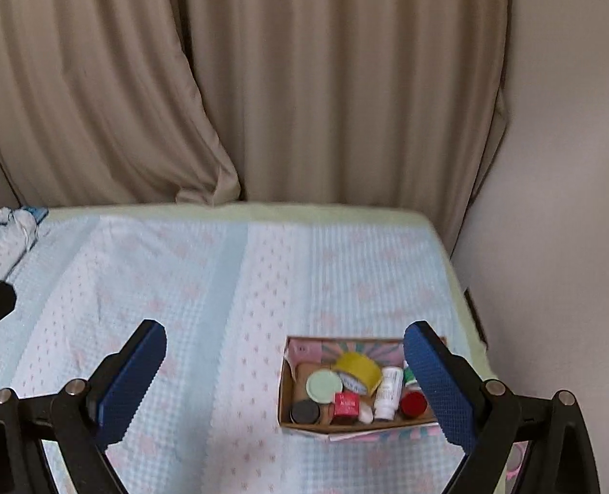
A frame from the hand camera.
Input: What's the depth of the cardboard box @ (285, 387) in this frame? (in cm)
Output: 46.9 centimetres
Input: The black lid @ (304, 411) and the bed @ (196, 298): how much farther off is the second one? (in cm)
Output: 22.7 centimetres
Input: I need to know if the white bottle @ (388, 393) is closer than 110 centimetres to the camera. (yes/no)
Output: yes
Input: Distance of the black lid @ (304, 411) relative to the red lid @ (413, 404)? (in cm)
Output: 20.5 centimetres
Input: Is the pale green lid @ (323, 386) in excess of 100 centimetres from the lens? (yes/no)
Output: no
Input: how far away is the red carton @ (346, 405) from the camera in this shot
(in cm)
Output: 43.0 centimetres
